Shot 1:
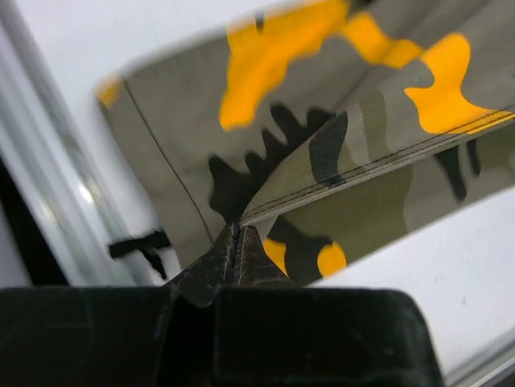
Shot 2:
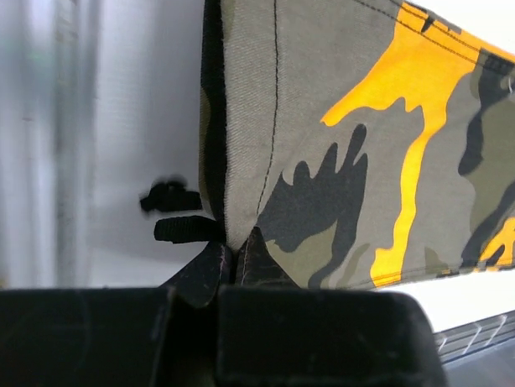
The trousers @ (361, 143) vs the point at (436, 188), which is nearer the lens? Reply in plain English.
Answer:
The closer one is the trousers @ (361, 143).
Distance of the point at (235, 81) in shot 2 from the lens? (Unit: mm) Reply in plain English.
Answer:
Around 129 millimetres.
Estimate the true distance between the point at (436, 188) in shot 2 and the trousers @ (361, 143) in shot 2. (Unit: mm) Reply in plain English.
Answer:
I get 108 millimetres.
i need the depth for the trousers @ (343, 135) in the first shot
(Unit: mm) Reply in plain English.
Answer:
Estimated at 206 millimetres.
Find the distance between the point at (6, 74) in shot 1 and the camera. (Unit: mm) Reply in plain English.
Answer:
Somewhere near 190 millimetres.
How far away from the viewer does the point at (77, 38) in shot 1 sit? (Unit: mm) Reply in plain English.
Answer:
195 millimetres or so.
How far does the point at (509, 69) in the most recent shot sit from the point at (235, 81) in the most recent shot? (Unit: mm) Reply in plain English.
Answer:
Straight line: 224 millimetres.
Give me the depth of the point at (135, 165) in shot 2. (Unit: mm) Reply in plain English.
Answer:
I'd say 165 millimetres.
